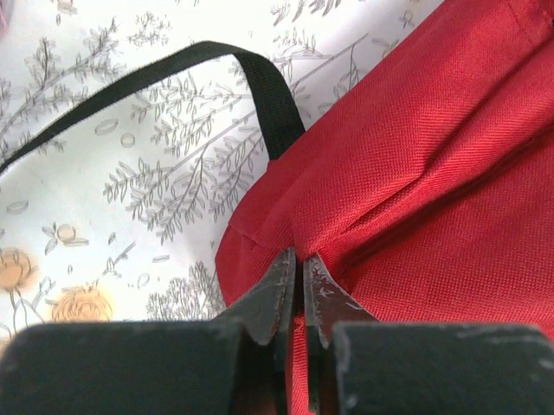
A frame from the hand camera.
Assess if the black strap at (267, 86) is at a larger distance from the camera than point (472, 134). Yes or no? Yes
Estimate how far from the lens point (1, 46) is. From the lens, point (1, 46) is about 17 cm away.
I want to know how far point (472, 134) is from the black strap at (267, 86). The 3D distance between point (472, 134) and the black strap at (267, 86) comes to 11 cm.
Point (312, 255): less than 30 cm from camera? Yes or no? Yes
